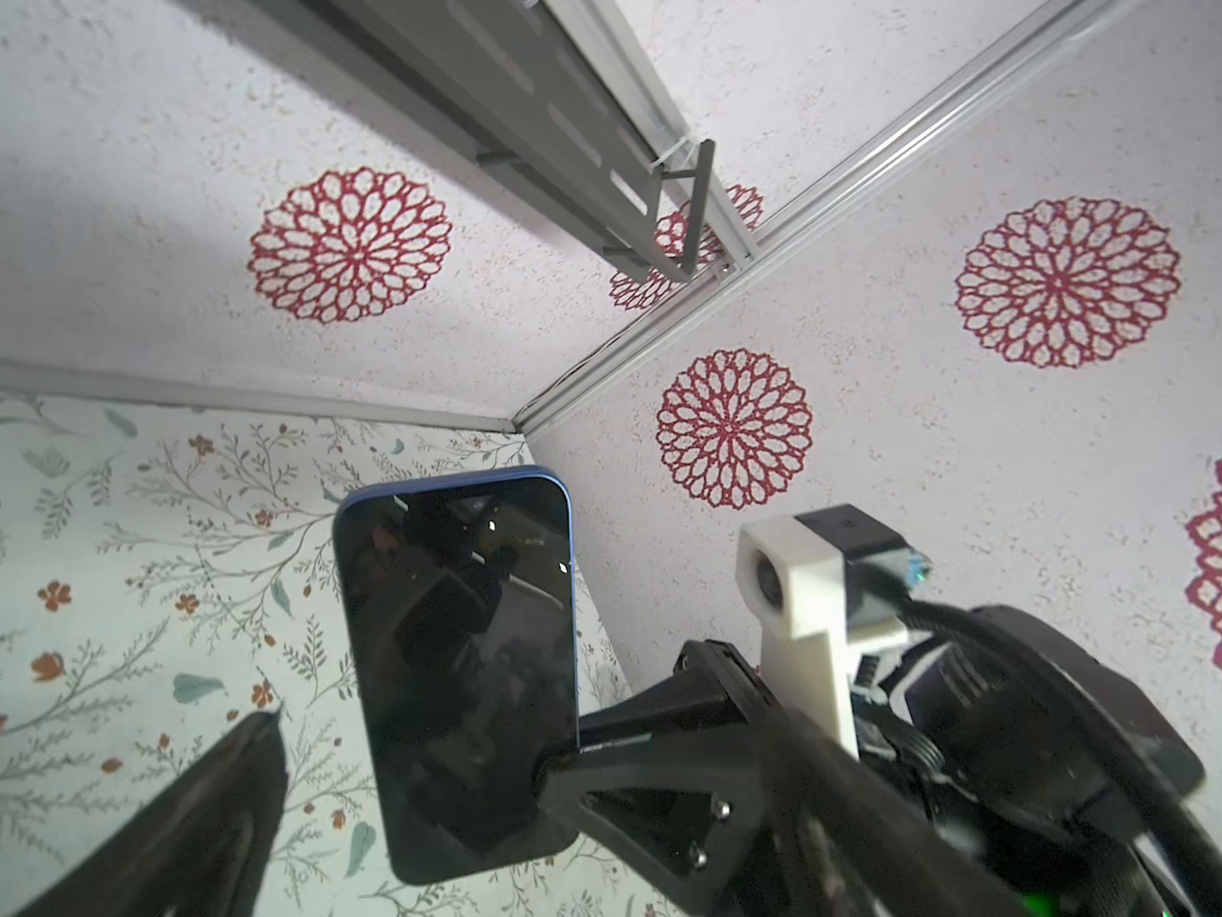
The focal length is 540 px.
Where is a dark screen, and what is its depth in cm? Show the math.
Location: (466, 671)
Edge pixels: (358, 690), (576, 659)
Size in pixels = sqrt((576 - 358)**2 + (690 - 659)**2) = 220 px
Actual size ~ 6.5 cm
Distance from the camera = focal length * actual size / size in pixels = 540 * 6.5 / 220 = 16.0 cm
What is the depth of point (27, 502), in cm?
33.7
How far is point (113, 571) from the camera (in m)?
0.353
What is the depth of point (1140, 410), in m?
0.515
